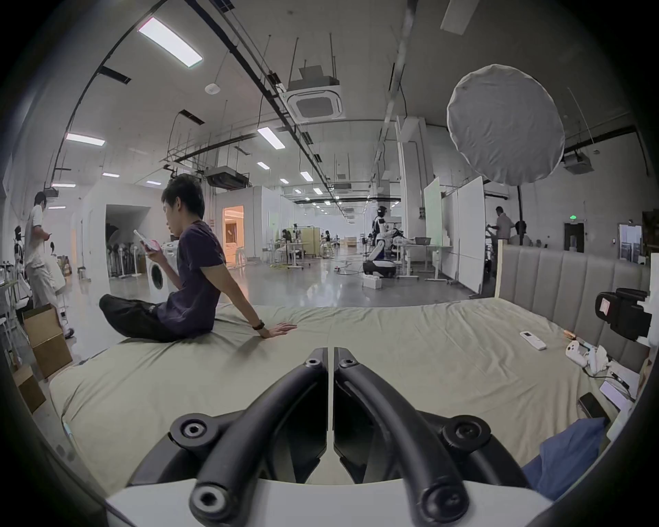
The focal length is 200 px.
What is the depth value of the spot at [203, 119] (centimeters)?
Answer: Roughly 412.6 centimeters.
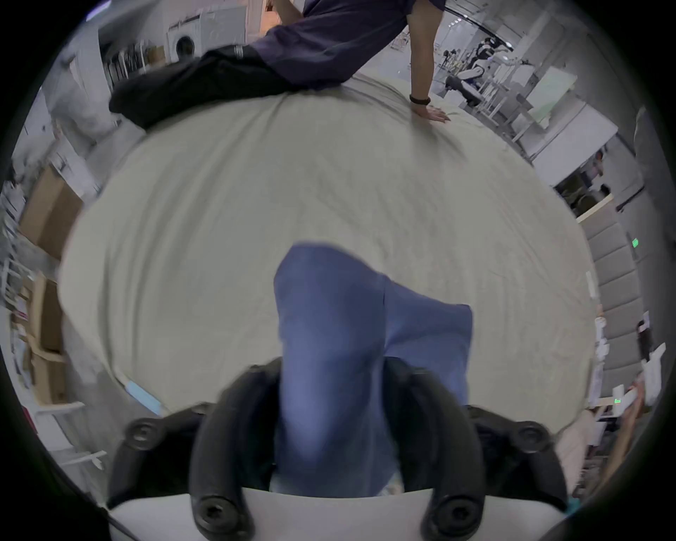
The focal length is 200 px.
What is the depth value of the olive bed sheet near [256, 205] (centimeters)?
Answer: Roughly 25.0 centimeters.
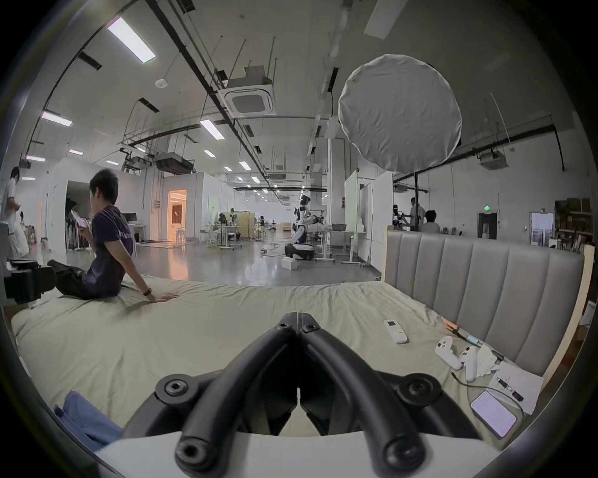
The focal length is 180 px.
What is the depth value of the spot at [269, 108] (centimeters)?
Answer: Roughly 298.7 centimeters.
